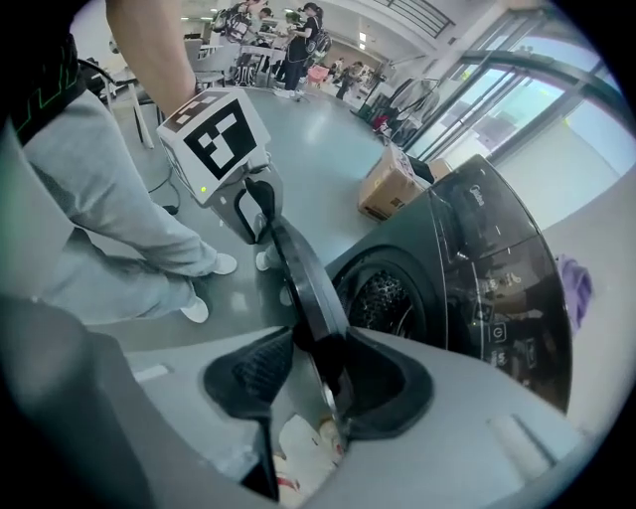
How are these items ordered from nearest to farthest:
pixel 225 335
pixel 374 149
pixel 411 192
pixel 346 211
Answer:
pixel 225 335 < pixel 411 192 < pixel 346 211 < pixel 374 149

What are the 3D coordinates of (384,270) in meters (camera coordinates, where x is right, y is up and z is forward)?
(0.156, -0.039, 0.342)

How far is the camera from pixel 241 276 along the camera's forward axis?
28.32 inches

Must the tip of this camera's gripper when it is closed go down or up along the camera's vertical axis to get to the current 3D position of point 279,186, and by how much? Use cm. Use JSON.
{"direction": "up", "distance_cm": 15.7}

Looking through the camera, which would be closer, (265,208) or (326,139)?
(265,208)

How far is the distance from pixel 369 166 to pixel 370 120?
214.0 centimetres

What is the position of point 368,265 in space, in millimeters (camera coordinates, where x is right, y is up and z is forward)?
(136, -32, 404)

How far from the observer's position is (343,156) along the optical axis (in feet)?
5.076

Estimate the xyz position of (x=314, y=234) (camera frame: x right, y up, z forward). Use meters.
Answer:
(-0.031, 0.139, 1.009)

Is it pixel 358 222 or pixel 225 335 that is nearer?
pixel 225 335

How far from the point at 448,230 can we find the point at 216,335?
90.2 centimetres

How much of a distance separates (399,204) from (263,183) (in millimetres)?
1169

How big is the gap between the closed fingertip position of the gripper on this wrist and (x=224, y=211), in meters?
0.173

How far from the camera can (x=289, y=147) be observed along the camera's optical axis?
126.0 cm

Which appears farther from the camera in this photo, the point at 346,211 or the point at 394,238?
the point at 346,211

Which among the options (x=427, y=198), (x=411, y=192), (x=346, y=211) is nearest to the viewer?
(x=427, y=198)

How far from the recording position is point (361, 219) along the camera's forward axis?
1.240m

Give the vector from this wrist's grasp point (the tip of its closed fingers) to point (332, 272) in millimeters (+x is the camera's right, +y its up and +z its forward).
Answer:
(59, -19, 478)

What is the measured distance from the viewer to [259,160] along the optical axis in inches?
5.47

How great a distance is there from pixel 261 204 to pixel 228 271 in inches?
24.54

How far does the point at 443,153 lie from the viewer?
4.566 ft

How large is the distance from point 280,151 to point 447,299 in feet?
5.021

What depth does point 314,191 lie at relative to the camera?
3.796 feet

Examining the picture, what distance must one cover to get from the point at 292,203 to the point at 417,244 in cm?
93.6

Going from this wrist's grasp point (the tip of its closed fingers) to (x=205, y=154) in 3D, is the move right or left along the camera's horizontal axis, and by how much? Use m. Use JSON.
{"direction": "left", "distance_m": 0.094}

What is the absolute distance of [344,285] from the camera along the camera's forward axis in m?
0.513

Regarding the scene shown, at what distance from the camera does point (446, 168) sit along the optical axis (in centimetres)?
90.0
